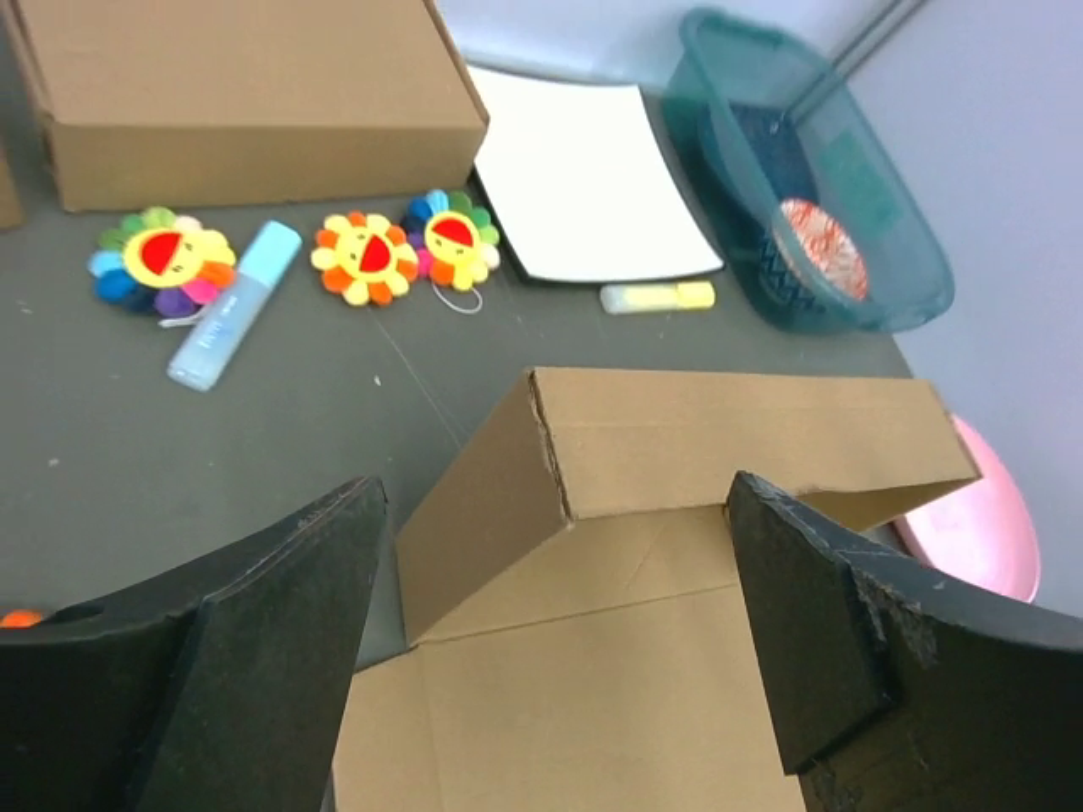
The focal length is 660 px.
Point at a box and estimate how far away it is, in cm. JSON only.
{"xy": [212, 102], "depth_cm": 36.5}
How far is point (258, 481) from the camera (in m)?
0.352
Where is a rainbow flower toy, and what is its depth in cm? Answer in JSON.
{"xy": [452, 232], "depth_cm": 46.1}
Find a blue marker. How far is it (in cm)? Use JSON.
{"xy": [212, 342], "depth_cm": 35.7}
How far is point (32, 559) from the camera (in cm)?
29.3
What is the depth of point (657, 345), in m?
0.541
